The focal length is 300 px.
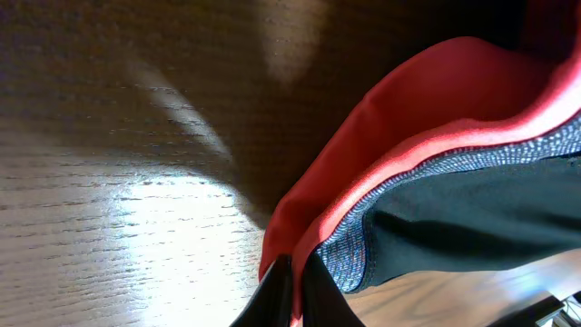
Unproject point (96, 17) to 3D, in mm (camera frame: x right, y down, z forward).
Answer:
(-41, -31, 61)

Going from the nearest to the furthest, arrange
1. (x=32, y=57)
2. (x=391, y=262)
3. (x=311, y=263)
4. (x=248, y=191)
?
(x=32, y=57) → (x=311, y=263) → (x=248, y=191) → (x=391, y=262)

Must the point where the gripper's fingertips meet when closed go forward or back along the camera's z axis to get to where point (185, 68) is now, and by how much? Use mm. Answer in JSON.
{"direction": "back", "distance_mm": 22}

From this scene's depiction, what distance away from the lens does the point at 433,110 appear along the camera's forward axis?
9.8 cm

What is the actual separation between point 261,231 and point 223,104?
0.183ft

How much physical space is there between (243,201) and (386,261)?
0.090 meters

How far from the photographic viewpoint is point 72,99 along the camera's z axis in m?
0.067

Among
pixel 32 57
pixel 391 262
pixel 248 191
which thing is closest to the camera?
pixel 32 57

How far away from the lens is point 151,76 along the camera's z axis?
0.071m

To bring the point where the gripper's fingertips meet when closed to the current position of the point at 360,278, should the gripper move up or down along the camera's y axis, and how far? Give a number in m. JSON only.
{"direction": "down", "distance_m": 0.020}

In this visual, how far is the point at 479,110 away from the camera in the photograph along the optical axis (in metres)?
0.095

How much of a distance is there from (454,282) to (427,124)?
21.2 cm

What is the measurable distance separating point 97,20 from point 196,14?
0.067ft

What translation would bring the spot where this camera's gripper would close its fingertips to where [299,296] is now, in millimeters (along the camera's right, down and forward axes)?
(3, 2, -16)

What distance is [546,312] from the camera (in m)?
0.494

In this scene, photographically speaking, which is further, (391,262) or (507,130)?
(391,262)

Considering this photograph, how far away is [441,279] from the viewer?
233 millimetres

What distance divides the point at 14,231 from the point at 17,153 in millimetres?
24

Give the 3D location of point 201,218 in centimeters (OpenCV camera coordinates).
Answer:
(-3.1, 1.9, 10.1)

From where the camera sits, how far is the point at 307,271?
0.079 meters

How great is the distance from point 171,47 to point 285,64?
1.20 inches

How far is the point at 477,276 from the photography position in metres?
0.271

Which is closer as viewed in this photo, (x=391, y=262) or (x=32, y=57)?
(x=32, y=57)

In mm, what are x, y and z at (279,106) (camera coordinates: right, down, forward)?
(-4, -18, 91)

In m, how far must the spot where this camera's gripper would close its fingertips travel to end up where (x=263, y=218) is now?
0.025

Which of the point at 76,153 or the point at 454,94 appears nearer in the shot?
the point at 76,153

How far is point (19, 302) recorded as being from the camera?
3.53 inches
